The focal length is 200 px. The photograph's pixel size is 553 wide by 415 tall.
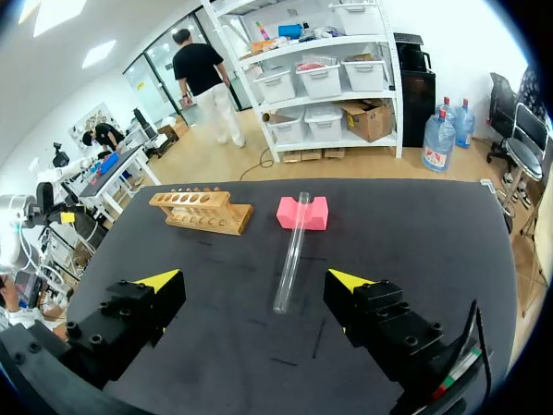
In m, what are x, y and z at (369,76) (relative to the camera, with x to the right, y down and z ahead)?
(0.640, -0.859, 0.973)

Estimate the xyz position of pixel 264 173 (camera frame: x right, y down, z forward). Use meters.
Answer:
(-0.108, -0.323, 1.829)

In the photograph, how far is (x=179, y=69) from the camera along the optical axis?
54.57 inches

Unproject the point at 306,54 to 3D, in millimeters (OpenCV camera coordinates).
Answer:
(221, -991, 980)

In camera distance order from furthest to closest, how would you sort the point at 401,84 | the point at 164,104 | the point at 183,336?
1. the point at 164,104
2. the point at 401,84
3. the point at 183,336

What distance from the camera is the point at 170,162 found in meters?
2.922

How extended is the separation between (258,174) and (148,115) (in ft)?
14.554

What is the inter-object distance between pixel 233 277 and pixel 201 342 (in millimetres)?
128

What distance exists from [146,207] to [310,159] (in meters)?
1.468

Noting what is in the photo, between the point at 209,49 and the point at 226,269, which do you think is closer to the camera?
the point at 226,269

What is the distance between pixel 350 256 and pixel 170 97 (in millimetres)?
4876

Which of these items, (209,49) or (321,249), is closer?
(321,249)

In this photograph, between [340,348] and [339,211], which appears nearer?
[340,348]

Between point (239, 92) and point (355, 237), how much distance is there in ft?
12.446

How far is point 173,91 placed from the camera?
355.7 cm

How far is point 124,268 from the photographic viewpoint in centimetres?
39.7

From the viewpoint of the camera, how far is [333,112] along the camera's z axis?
1.388 meters

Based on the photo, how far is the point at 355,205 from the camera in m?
0.333

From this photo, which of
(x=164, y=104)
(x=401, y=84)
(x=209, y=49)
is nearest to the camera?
(x=401, y=84)

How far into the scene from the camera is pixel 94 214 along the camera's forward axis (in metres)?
2.284

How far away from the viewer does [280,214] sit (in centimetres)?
32.6

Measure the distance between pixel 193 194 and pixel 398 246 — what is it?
37.6 cm

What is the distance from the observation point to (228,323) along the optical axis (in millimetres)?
256
